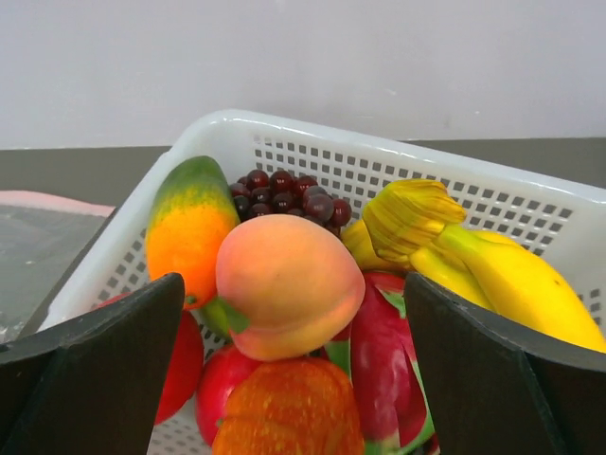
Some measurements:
The lateral move that lines the hand up with the green leaf at (239, 322) is 26 mm to the left.
Measured at the fingertips, my distance to the white basket at (554, 215) is 216 mm.
The orange pumpkin at (294, 407) lies roughly 57 mm from the fingertips.
